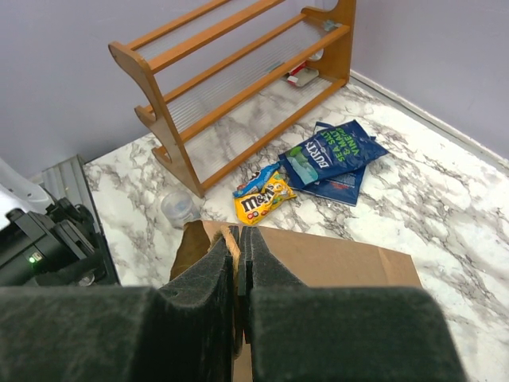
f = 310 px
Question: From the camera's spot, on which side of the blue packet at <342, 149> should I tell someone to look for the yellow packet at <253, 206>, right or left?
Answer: left

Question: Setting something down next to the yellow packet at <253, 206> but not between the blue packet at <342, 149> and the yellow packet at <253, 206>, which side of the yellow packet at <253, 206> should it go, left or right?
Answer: left

